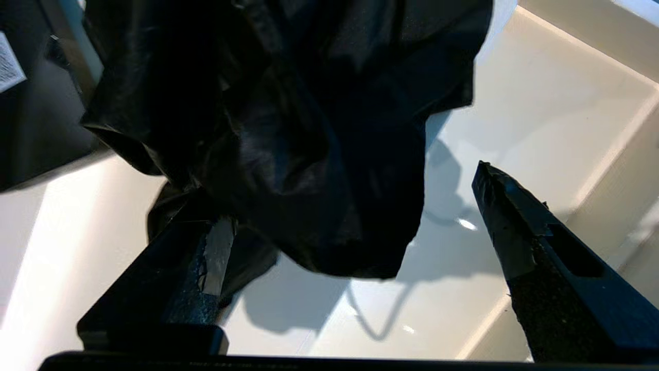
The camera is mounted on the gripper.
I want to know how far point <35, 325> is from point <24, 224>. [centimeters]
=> Straight line: 8.3 cm.
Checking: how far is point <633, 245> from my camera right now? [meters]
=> 0.253 m from the camera.
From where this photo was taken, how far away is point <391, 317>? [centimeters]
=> Somewhere near 33.9 cm.
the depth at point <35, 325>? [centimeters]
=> Around 24.9 cm.
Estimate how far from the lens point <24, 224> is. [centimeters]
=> 22.8 cm or so.
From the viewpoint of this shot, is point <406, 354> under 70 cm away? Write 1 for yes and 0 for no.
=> 1
